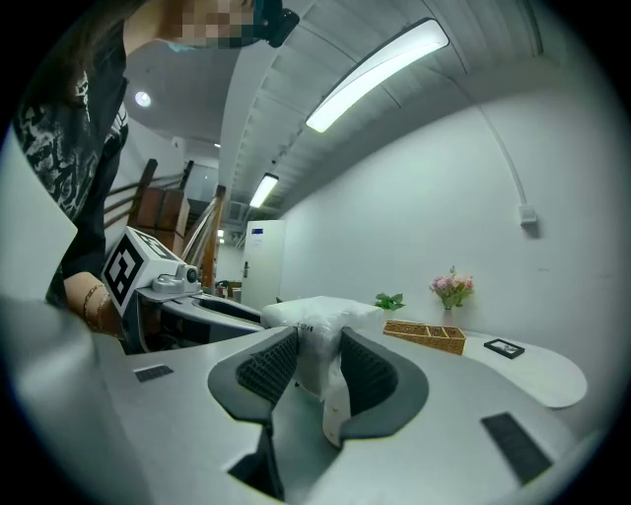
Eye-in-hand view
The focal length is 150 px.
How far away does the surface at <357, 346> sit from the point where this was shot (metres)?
0.079 m.
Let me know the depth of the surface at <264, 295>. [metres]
2.959 m.
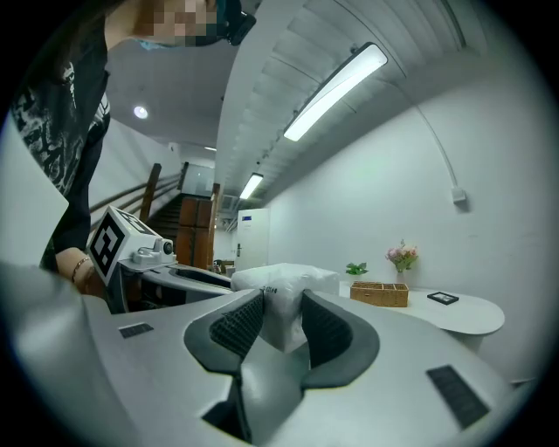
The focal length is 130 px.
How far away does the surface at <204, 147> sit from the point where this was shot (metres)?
3.479 m.
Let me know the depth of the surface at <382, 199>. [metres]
1.003 m.
